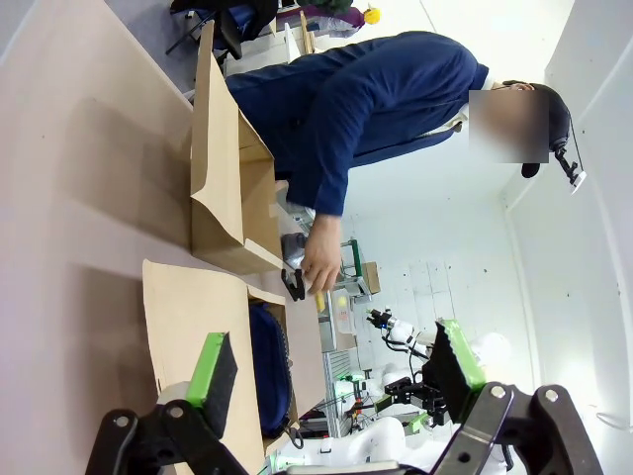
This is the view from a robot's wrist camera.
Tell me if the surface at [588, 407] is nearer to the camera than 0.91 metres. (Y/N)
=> N.
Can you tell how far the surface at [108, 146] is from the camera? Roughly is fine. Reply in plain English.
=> Estimated at 0.4 metres.
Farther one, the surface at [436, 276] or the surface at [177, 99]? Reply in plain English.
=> That's the surface at [436, 276].
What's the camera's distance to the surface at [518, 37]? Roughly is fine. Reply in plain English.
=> That's 2.5 metres.
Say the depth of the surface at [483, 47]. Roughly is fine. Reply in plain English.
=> 2.7 metres from the camera.
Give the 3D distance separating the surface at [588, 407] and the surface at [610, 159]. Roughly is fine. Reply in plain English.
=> About 2.0 metres apart.
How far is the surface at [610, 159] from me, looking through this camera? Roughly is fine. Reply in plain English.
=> The surface at [610, 159] sits about 1.8 metres away.
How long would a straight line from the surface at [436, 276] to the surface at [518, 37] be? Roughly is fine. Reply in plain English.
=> Somewhere around 2.7 metres.
